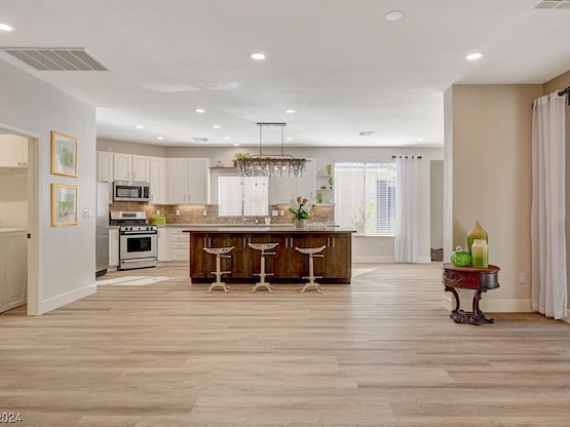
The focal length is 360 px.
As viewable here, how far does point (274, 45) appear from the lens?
3.44 metres

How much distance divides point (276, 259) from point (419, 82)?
3.62 meters

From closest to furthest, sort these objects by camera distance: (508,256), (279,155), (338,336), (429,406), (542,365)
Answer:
(429,406)
(542,365)
(338,336)
(508,256)
(279,155)

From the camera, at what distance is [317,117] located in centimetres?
616

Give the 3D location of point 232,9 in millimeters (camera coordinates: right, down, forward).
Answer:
(-405, -1580, 2815)

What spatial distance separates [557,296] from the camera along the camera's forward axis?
4105 millimetres

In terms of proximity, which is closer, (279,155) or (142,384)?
(142,384)

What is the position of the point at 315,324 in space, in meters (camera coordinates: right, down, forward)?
(0.35, 1.25, 4.07)

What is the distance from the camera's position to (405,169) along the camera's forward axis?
8941 millimetres

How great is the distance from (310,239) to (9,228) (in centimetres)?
453

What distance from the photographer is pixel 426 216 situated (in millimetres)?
8973

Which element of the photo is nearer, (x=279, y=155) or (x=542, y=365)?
(x=542, y=365)

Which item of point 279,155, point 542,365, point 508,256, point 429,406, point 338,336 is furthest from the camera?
point 279,155

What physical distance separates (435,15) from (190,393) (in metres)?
3.42

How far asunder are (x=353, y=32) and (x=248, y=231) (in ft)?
12.8

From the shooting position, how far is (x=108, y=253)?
301 inches

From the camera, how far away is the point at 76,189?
5200 mm

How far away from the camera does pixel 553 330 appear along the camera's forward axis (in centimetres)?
382

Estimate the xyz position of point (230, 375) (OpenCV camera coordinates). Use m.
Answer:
(-0.42, 1.26, 2.83)

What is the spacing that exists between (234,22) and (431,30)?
1.69 metres

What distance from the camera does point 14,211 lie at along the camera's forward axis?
17.3 feet

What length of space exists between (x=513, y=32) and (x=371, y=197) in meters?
6.14
